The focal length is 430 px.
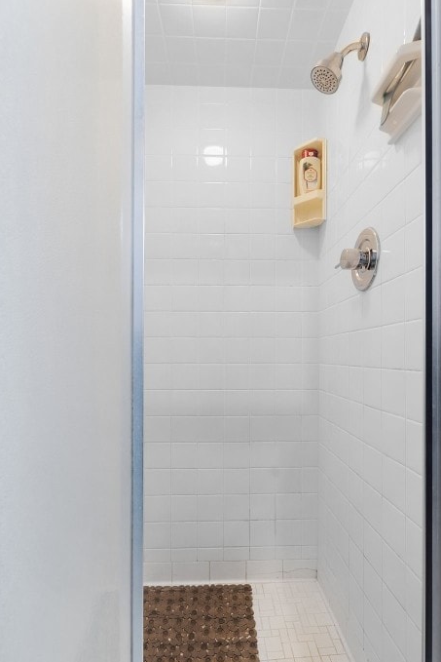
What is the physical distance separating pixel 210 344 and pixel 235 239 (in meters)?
0.50

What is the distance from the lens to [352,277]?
1.49 m

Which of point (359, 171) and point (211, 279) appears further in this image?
point (211, 279)

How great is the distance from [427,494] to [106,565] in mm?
421

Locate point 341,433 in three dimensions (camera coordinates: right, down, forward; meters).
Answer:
(0.47, 0.39, 1.65)

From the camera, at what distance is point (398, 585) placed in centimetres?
108

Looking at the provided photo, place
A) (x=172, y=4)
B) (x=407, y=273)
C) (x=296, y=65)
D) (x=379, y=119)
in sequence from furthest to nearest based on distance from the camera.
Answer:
(x=296, y=65) → (x=172, y=4) → (x=379, y=119) → (x=407, y=273)

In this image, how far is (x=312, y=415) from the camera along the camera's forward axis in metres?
2.00

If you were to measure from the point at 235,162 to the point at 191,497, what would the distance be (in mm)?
1563

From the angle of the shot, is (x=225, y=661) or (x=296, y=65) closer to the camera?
(x=225, y=661)

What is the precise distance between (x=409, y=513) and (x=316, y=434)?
963 millimetres

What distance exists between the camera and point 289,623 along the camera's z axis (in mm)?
1619

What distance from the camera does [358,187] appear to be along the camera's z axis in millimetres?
1466

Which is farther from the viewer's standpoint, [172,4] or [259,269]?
[259,269]

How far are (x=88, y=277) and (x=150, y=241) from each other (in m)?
1.59

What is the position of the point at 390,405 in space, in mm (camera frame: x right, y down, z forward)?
(468, 204, 1175)

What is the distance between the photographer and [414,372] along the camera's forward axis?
104 centimetres

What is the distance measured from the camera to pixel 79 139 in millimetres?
454

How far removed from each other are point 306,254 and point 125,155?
1481 millimetres

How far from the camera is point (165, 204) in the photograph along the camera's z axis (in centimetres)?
204

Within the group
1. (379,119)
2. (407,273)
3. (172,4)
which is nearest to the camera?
(407,273)

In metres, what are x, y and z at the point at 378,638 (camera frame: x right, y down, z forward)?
(0.45, 0.88, 1.21)

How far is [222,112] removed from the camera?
2.05 m
